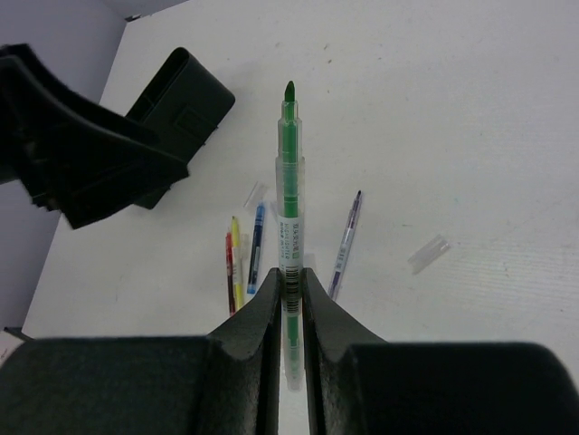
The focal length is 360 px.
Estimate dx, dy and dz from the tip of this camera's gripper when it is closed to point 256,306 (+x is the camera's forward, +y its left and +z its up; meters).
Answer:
(-0.047, 0.010, -0.006)

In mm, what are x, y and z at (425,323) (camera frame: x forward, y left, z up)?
(328, -119, -93)

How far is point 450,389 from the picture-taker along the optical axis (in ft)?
0.101

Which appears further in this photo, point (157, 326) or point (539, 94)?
point (157, 326)

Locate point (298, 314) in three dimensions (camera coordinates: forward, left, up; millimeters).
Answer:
(143, -1, -37)

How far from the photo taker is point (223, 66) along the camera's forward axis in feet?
1.926

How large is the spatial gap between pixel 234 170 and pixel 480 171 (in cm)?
31.4

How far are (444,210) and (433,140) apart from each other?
3.11 inches

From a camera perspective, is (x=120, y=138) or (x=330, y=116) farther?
(x=330, y=116)

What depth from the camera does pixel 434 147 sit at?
1.212 ft

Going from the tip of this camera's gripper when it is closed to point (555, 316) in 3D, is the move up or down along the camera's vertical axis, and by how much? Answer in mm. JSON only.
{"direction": "down", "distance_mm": 57}

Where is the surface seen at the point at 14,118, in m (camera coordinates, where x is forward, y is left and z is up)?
(0.202, 0.162, 0.060)

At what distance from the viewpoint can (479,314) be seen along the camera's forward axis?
12.14 inches

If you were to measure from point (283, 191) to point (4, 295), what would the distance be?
2.691 ft

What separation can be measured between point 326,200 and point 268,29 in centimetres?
32.0

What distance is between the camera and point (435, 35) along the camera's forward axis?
15.93 inches

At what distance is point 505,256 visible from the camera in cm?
31.0

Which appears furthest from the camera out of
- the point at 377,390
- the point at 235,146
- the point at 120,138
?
the point at 235,146

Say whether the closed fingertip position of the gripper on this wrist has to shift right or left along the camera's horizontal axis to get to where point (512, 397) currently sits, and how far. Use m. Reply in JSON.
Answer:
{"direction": "right", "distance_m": 0.020}

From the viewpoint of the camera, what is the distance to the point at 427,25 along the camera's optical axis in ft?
1.355

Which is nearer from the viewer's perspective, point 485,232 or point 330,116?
point 485,232

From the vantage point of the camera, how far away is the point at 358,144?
41.7 centimetres

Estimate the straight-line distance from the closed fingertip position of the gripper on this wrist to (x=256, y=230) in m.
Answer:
0.305

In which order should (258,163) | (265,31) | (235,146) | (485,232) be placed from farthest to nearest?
(265,31)
(235,146)
(258,163)
(485,232)

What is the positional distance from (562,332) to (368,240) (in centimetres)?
18.0

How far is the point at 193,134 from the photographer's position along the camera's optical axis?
535mm

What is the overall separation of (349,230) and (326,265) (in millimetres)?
47
